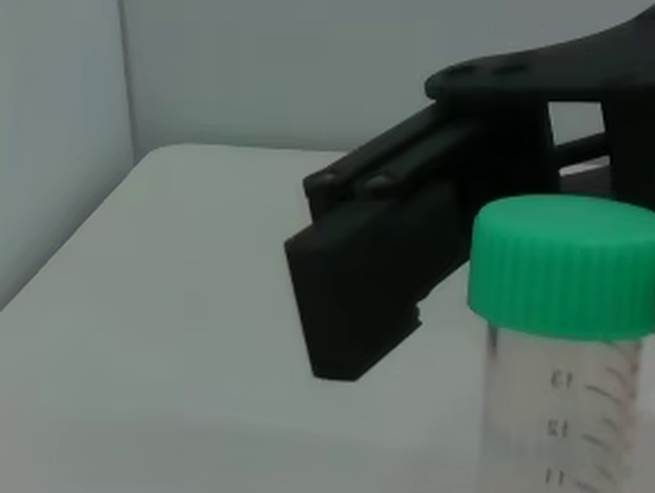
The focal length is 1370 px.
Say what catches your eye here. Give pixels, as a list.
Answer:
- cap (568, 265)

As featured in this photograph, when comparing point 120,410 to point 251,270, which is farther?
point 251,270

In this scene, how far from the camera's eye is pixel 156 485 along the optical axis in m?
0.55

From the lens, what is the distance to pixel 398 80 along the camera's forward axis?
854mm

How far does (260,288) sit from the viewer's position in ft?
2.31

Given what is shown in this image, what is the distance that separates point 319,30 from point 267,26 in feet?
0.11

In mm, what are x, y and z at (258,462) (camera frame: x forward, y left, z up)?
(565, 28, -88)

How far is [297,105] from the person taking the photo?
870 millimetres

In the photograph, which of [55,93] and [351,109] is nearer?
[55,93]

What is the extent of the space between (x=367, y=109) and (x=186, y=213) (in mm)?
145

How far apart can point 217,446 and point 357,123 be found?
1.125 feet

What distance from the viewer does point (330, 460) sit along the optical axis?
0.57m

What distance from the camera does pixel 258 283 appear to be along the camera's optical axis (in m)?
0.71

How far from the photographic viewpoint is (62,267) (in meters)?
0.73

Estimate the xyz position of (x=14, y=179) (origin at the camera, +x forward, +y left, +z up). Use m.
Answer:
(0.704, 0.162, 0.035)

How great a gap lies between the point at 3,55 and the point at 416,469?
0.29m

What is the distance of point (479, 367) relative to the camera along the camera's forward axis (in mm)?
635

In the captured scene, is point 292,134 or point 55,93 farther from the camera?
point 292,134
